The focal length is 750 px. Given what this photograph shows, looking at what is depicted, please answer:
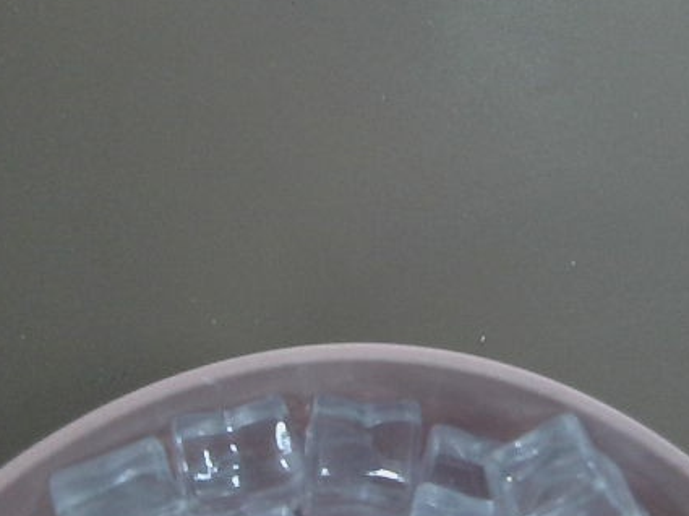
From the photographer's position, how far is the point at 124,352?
0.24 meters

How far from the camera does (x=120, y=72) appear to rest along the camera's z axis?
0.28 m

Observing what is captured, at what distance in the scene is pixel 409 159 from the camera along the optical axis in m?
0.27

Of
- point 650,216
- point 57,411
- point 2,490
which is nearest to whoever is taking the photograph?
point 2,490

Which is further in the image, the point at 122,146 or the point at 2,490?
the point at 122,146

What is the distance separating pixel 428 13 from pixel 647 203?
0.358 feet

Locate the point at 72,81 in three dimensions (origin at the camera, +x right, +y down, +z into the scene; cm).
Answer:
(-9.8, -6.3, 27.8)

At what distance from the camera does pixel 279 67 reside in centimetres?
28.0

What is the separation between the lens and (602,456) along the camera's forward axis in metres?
0.15

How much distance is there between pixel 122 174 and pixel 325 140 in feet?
0.23

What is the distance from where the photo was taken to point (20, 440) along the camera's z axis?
0.772 feet

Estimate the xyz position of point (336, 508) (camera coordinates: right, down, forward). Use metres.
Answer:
(-0.002, 0.052, 0.157)

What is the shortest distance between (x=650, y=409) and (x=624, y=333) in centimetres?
2.6

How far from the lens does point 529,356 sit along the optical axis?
24.2 cm

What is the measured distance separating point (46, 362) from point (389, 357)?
0.13 m

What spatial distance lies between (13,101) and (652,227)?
23.0cm

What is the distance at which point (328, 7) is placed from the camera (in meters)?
0.29

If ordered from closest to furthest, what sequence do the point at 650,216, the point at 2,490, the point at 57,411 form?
the point at 2,490, the point at 57,411, the point at 650,216

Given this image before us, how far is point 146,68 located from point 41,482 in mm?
175

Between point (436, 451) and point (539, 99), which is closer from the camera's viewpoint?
point (436, 451)

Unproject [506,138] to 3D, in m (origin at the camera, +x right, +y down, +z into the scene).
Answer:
(0.059, -0.043, 0.269)

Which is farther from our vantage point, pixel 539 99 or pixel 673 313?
pixel 539 99

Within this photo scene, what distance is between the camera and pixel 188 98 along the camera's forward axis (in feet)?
0.90
